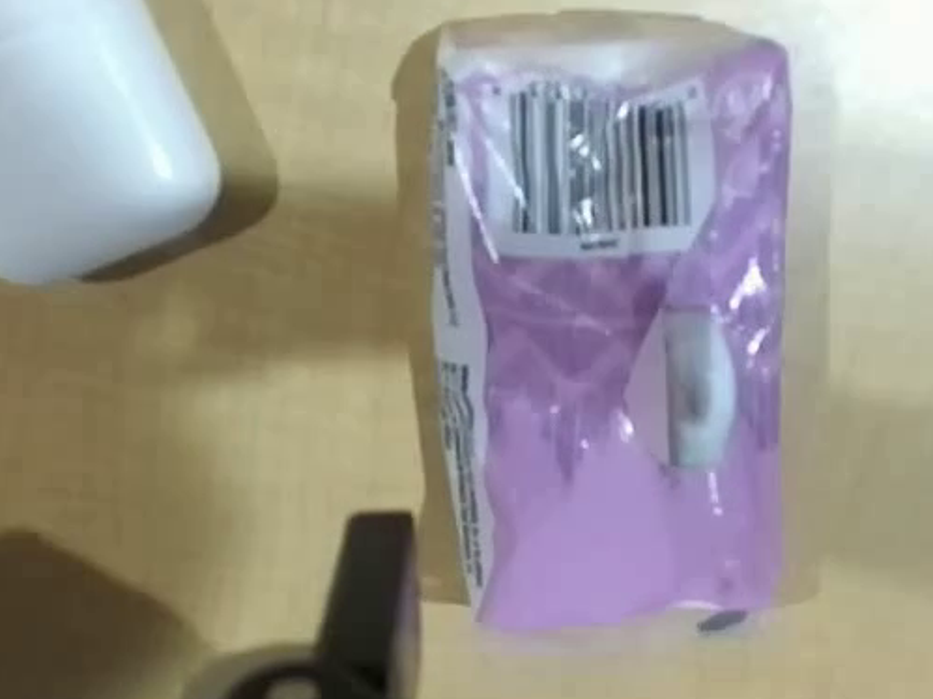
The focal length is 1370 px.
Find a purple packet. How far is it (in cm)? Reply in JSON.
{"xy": [623, 354], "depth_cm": 25.0}
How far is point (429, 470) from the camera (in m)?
0.277
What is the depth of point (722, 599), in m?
0.269
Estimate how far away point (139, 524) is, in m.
0.271
